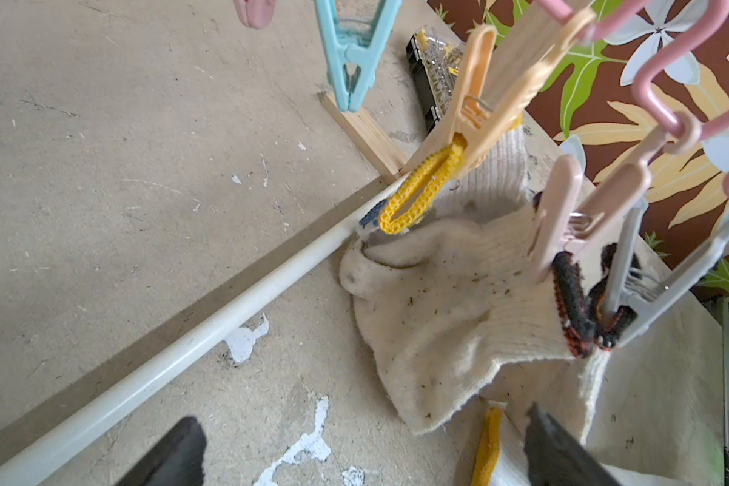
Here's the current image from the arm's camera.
What distance lies between the dirty beige glove at 455,303 and the tips of the gripper? Reply in plain English.
The dirty beige glove at 455,303 is 12.7cm away.
